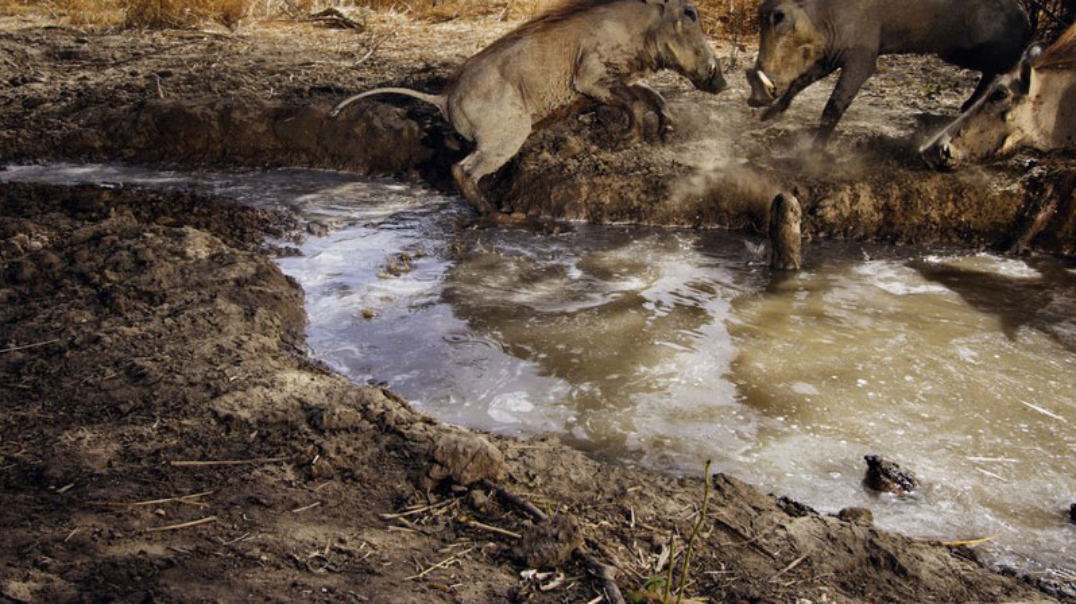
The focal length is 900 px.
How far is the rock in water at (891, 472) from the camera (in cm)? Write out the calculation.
Edges: (863, 460), (918, 483)
Physical size ≈ 16.6 cm
Apparent size = sqrt((918 - 863)^2 + (483 - 460)^2) = 60 px
Depth = focal length * physical size / apparent size = 900 * 16.6 / 60 = 249.0 cm
